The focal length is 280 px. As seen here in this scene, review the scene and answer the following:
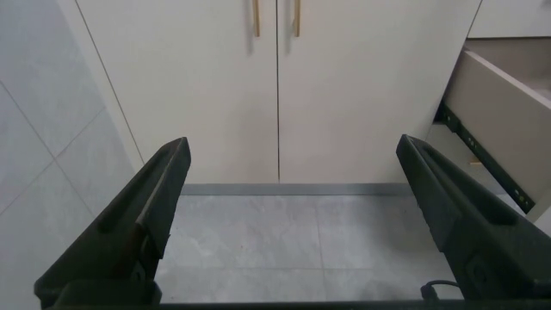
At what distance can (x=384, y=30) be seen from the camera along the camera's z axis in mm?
589

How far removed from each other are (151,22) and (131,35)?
5.5cm

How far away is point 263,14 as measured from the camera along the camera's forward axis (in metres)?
0.570

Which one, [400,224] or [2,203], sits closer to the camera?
[2,203]

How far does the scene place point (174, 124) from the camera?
2.429ft

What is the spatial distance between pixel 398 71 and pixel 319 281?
0.578m

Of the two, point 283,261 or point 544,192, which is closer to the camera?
point 544,192

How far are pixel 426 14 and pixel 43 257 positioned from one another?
87.2 cm

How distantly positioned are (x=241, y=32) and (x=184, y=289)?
2.171ft

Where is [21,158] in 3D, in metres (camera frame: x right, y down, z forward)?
(-0.419, 0.000, 0.455)

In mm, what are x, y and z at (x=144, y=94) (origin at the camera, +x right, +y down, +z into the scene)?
(-319, -159, 682)

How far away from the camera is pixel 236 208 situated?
3.163ft

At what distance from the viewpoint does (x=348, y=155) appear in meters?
0.824

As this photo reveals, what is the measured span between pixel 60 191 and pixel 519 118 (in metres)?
0.863

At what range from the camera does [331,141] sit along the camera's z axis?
790mm

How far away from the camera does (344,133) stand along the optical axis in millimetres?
769

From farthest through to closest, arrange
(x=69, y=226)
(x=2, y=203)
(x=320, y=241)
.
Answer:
1. (x=320, y=241)
2. (x=69, y=226)
3. (x=2, y=203)

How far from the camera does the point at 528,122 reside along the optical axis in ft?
1.531

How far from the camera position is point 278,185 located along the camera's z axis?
38.58 inches

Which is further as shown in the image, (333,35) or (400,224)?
(400,224)

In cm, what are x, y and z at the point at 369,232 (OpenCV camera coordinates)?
(30.3, 23.5, 88.1)

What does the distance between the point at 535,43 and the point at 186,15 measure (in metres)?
0.772

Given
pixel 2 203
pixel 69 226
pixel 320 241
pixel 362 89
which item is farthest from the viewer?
pixel 320 241
